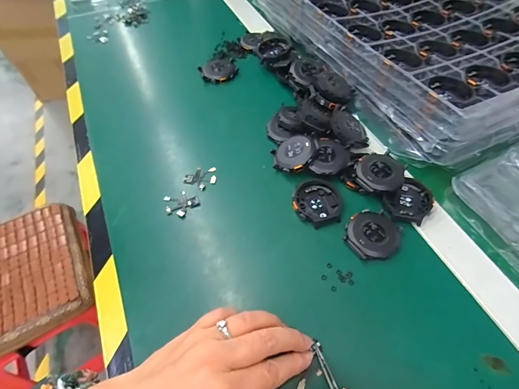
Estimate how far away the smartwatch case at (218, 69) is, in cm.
46.2
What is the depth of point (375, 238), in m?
0.30
